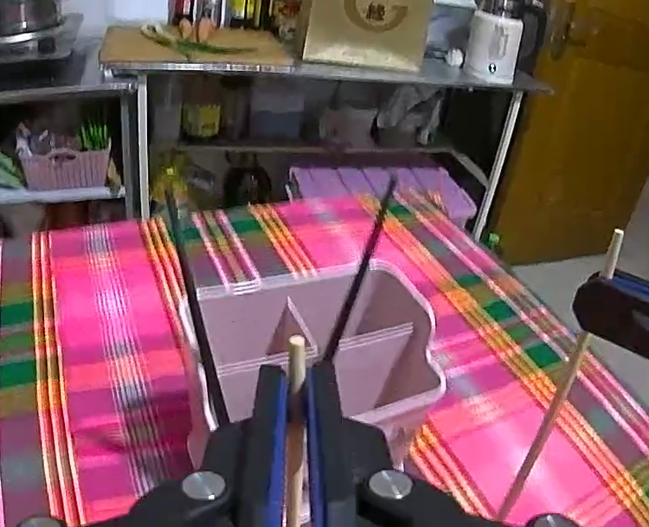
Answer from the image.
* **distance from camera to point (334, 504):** 7.6 cm
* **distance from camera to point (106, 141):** 112.9 cm
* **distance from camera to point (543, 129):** 153.7 cm
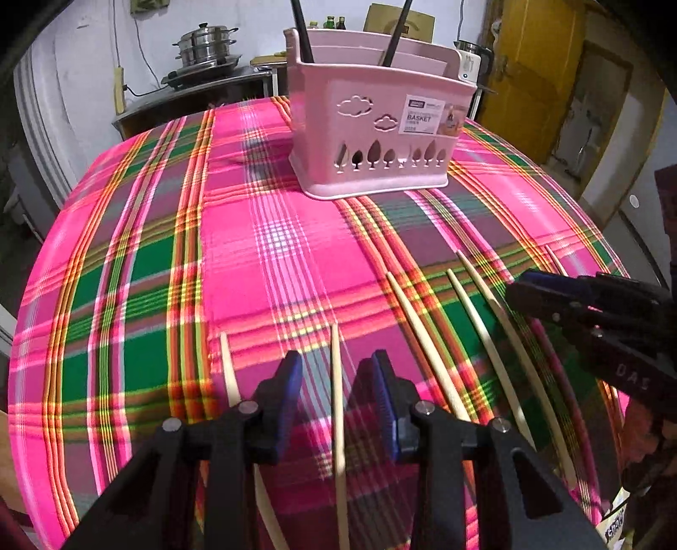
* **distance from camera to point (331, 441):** 10.5 cm
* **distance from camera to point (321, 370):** 12.4 cm
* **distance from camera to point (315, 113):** 14.3 cm
